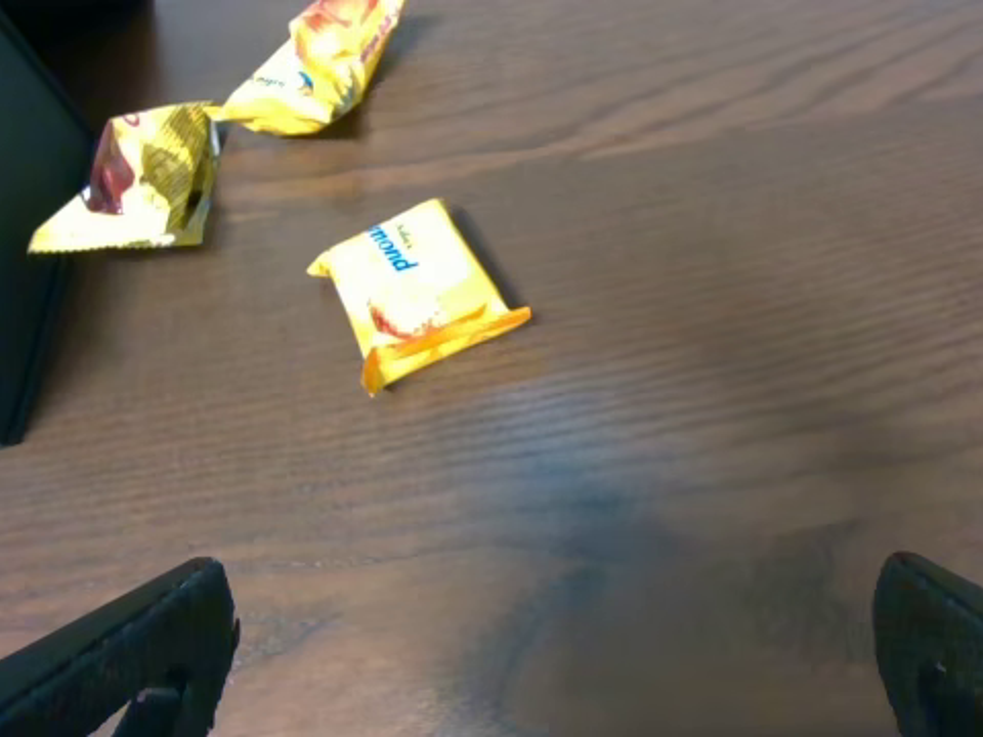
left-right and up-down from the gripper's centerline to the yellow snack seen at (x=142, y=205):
Left by 6.3 inches / up by 0.8 inches.
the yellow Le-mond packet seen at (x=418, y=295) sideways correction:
Left by 1.7 inches.
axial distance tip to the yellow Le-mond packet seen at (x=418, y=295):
5.8 inches.
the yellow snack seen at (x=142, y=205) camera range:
10.2 inches.
